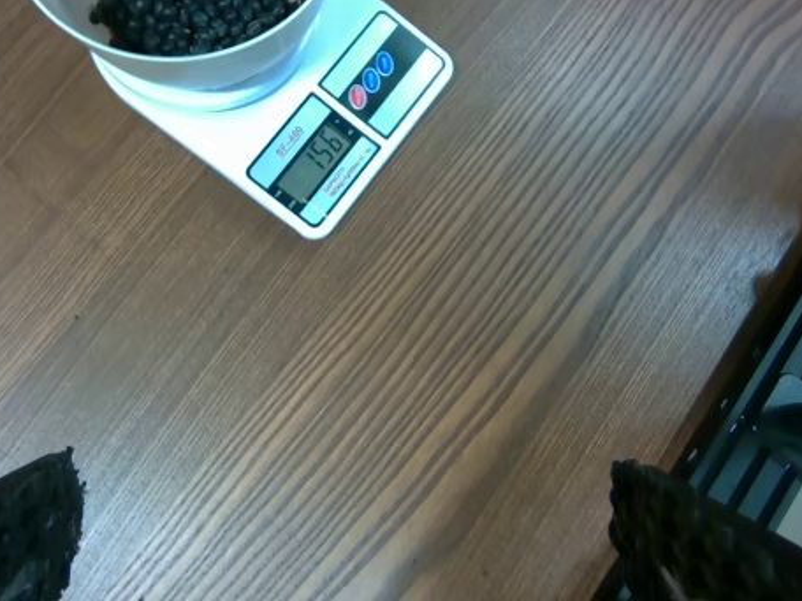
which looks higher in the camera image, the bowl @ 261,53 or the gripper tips In the camera image, the bowl @ 261,53 appears higher than the gripper tips.
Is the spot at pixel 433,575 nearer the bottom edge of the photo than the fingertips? Yes.
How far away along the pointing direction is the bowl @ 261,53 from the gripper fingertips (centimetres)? I'd say 23.5 centimetres.
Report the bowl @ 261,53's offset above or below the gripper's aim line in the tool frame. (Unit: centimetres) Move the gripper 5.1 centimetres up.
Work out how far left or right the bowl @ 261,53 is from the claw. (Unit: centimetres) Approximately 4.8 centimetres to the left.
